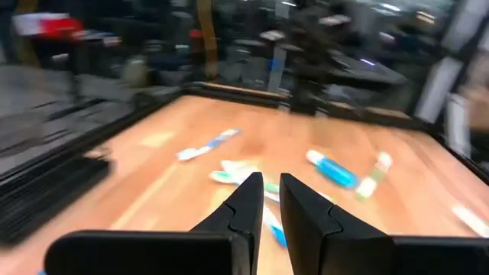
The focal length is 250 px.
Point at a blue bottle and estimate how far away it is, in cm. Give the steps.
Pixel: (330, 168)
Endpoints: (307, 154), (355, 185)
Size in the image = sqrt((355 - 307)**2 + (185 - 154)**2) = 57 px
Real size ~ 10.1 cm
Depth = focal length * real size / size in the image = 250 * 10.1 / 57 = 44.3 cm
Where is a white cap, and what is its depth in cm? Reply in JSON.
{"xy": [315, 156], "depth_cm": 46.1}
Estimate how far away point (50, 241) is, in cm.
25.7
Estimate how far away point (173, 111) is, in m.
0.632
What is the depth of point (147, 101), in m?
0.635
